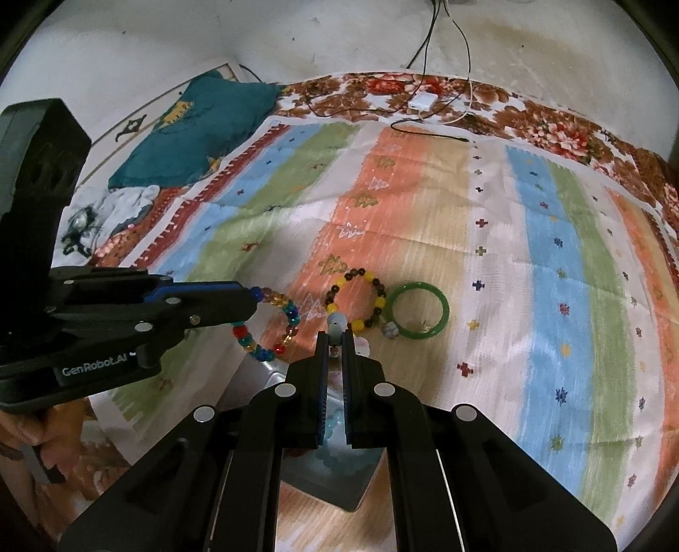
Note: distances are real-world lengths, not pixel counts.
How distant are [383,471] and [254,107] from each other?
38.50 inches

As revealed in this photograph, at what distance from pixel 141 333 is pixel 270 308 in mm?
250

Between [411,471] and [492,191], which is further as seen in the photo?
[492,191]

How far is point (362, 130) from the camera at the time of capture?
59.4 centimetres

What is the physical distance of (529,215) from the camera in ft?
1.132

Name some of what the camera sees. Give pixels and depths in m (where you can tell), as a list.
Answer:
- small white charger block (425, 101): 0.660 m
- teal cushion (200, 128): 0.600 m
- flowery brown cover (565, 128)
- pale blue bead bracelet (333, 425)

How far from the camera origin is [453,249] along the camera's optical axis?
1.111 ft

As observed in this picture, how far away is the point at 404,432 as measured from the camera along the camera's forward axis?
6.0 centimetres

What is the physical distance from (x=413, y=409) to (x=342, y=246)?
0.312 meters

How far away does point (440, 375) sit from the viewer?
24.2 centimetres

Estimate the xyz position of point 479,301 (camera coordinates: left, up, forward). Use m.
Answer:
(-0.172, -0.028, 0.285)

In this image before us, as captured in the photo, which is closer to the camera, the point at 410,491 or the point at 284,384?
the point at 410,491

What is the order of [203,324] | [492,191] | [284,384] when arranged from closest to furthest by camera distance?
[284,384] → [203,324] → [492,191]

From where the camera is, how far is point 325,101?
0.744 meters

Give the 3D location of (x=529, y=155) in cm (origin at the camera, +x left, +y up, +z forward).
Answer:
(-47.9, 30.8, 46.8)

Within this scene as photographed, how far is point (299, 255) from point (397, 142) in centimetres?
37.4

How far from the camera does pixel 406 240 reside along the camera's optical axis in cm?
35.9

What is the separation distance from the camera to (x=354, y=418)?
71 millimetres
